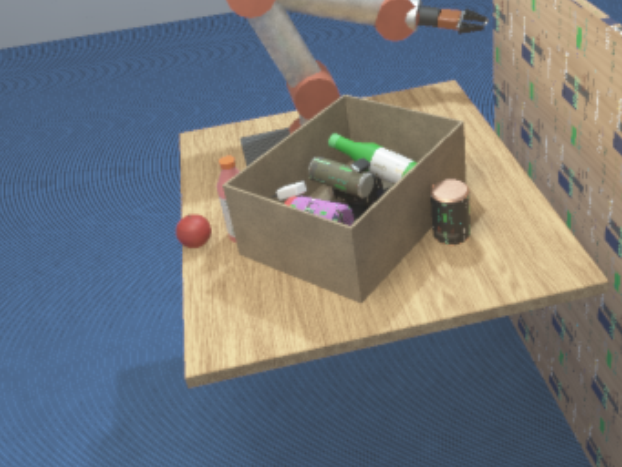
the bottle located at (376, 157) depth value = 1.53 meters
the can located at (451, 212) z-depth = 1.42 meters
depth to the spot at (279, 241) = 1.43 meters
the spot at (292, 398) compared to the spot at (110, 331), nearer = the spot at (292, 398)
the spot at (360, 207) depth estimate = 1.60 meters
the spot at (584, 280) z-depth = 1.34 meters
